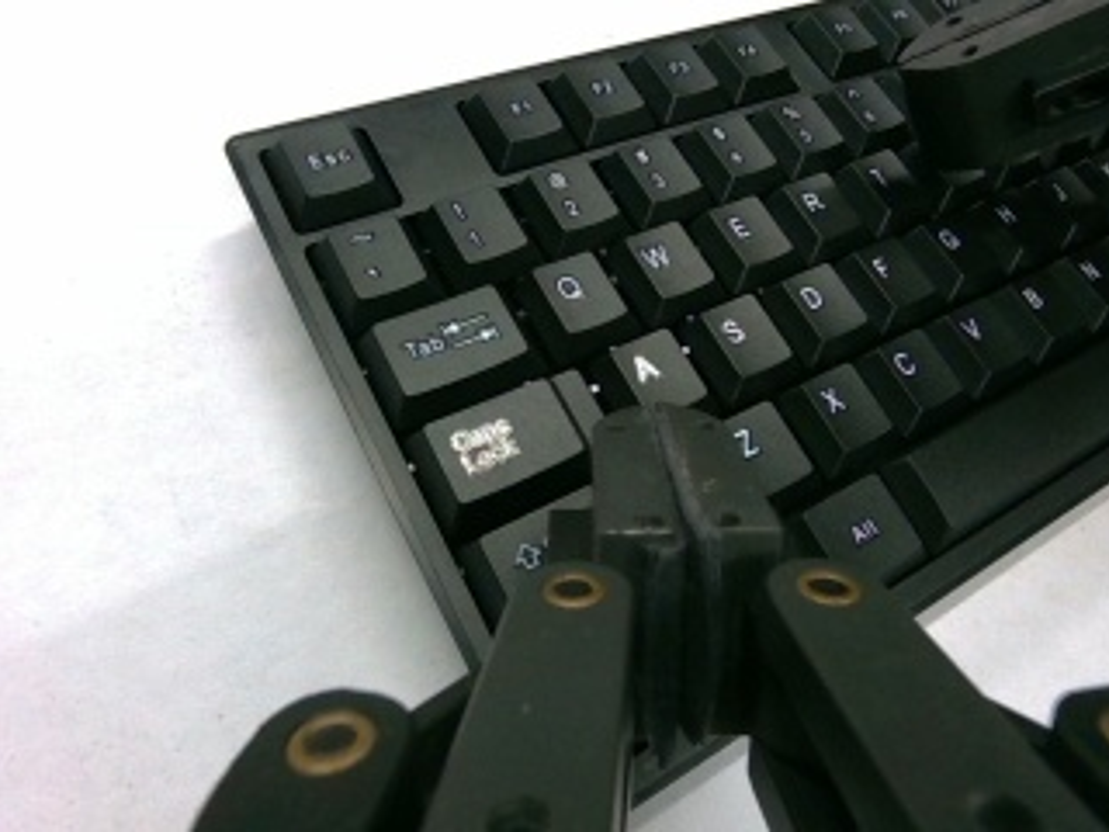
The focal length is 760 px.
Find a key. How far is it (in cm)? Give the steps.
Position in the image: (497, 455)
Edge pixels: (424, 493), (571, 423)
Size in pixels = sqrt((571 - 424)**2 + (493 - 423)**2) = 163 px
Physical size ~ 2.5 cm
Distance = focal length * physical size / size in pixels = 760 * 2.5 / 163 = 11.7 cm
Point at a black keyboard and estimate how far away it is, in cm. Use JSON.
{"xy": [649, 220], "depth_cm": 14.3}
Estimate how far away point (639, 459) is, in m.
0.09
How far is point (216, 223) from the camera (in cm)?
14.6
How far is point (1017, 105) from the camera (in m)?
0.13
